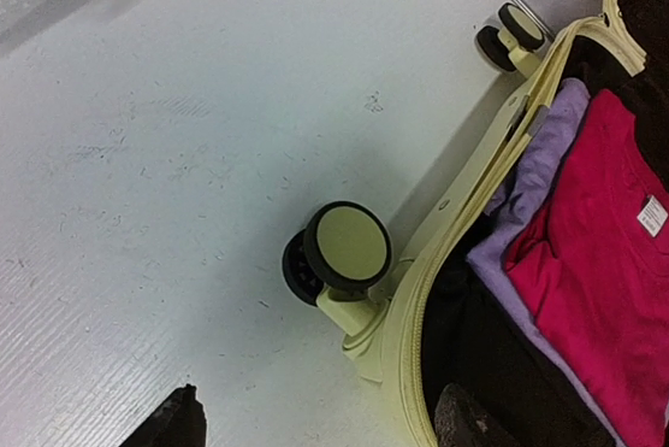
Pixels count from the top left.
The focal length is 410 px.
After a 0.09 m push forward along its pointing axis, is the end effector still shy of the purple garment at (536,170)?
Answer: yes
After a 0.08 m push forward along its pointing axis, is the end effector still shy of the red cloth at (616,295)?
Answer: yes
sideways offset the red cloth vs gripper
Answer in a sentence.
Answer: For the fingers to line up with the red cloth, the hand should shift 0.230 m to the right.
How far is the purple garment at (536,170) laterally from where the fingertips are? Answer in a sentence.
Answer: Measured sideways from the fingers, the position of the purple garment at (536,170) is 0.165 m to the right.
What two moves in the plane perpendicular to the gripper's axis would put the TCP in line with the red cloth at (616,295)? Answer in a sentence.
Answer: To line the gripper up with the red cloth at (616,295) in its own frame, it should move 0.230 m to the right and 0.088 m down.
